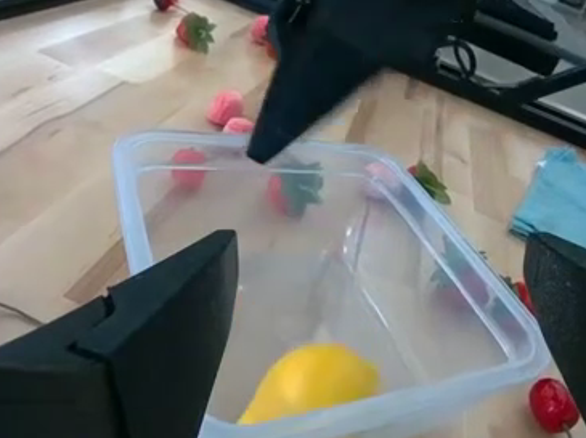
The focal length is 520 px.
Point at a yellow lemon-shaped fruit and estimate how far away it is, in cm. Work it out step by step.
Position in the image: (320, 376)
Opposite edges: (257, 390), (369, 363)
Apparent size = √((369 − 257)² + (390 − 363)²) = 115 px
Real size ≈ 4.8 cm
Depth = focal length × real size ÷ apparent size = 520 × 4.8 ÷ 115 = 21.7 cm
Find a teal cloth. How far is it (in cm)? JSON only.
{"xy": [580, 206], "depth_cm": 51.4}
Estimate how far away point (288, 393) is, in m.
0.203
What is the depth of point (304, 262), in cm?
34.0
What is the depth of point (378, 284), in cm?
32.9
